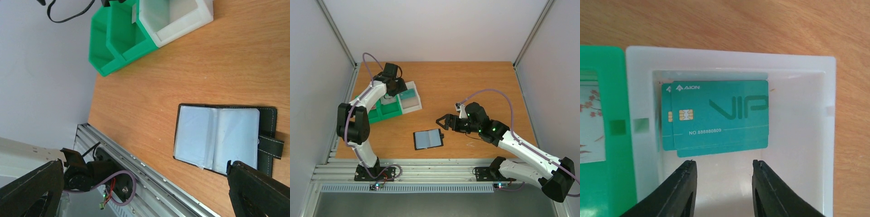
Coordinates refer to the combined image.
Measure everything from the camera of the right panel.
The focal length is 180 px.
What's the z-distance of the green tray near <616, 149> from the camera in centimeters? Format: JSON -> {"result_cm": 7.9}
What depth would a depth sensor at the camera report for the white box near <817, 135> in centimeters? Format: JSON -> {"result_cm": 12.0}
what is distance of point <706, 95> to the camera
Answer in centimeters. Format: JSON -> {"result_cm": 15.0}
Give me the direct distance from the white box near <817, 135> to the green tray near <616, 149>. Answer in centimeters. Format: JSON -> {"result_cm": 11.7}
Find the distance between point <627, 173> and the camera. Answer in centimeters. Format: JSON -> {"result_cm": 8.1}
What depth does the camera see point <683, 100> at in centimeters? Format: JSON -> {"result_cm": 14.4}
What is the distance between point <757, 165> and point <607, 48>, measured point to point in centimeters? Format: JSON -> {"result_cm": 8.4}
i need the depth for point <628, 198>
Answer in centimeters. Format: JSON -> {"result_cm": 8.2}
